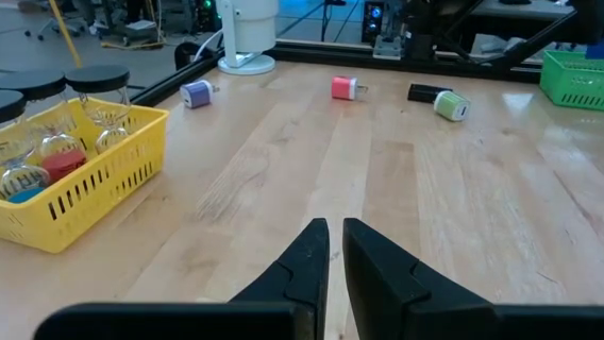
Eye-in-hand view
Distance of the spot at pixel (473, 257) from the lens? 10.0 inches, roughly.
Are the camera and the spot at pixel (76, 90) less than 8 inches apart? no
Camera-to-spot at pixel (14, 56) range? About 129.6 inches from the camera.
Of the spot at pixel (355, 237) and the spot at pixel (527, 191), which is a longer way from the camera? The spot at pixel (527, 191).
